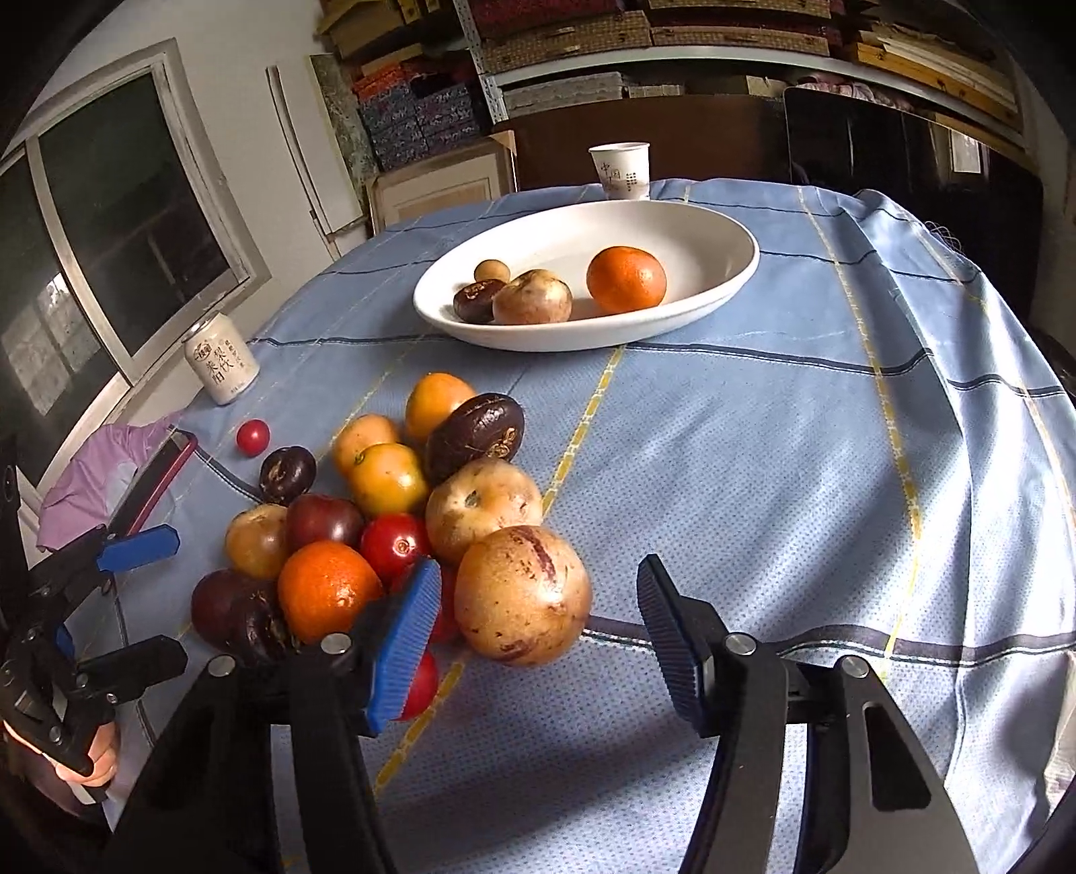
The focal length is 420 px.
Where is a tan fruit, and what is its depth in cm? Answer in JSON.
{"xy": [523, 596], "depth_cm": 11.0}
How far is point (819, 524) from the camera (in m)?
0.135
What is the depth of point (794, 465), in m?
0.156
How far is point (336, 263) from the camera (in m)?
0.573
